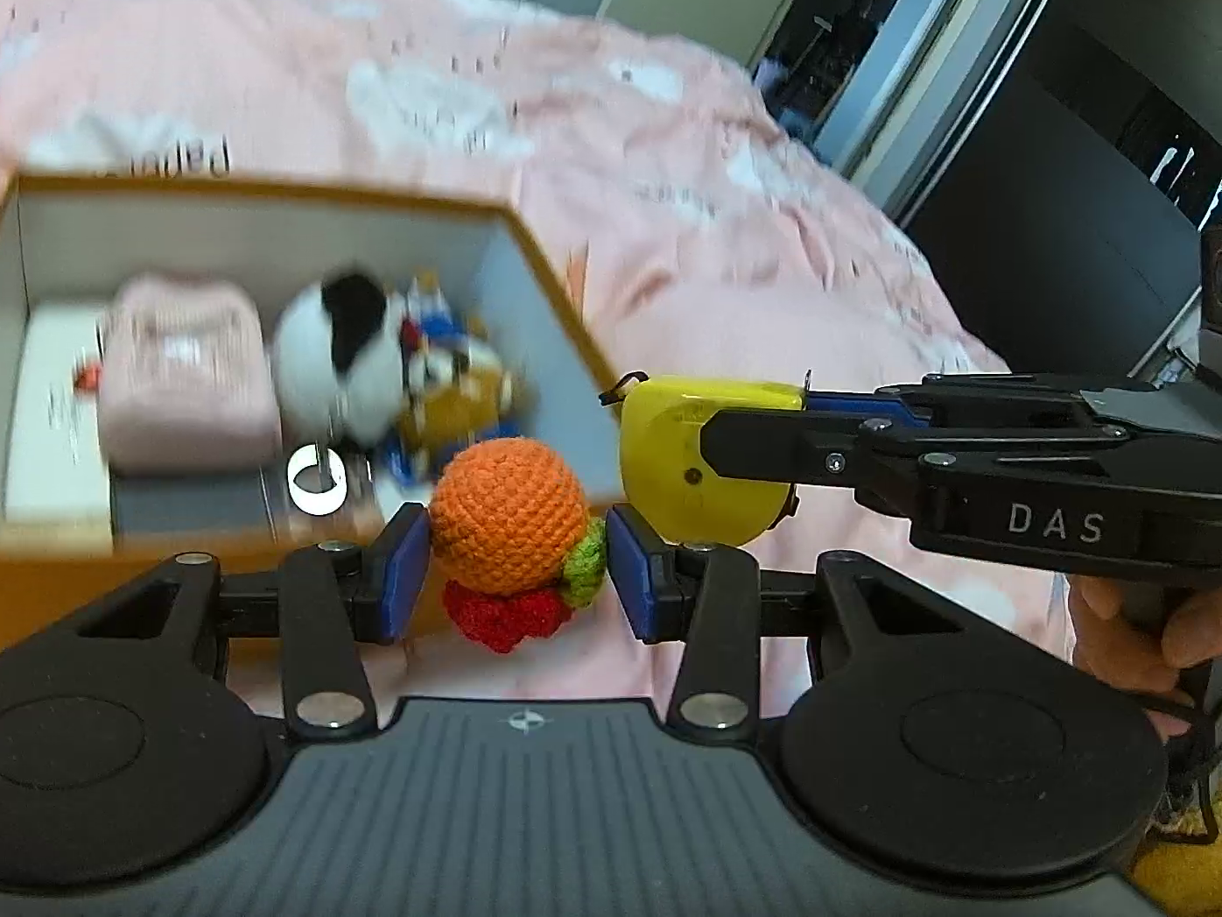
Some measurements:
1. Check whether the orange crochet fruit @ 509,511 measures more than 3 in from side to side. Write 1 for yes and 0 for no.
0
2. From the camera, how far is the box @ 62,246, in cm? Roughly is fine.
29 cm.
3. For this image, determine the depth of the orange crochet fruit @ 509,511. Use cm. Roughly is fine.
15 cm.
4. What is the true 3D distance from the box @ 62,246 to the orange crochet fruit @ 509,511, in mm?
299 mm.
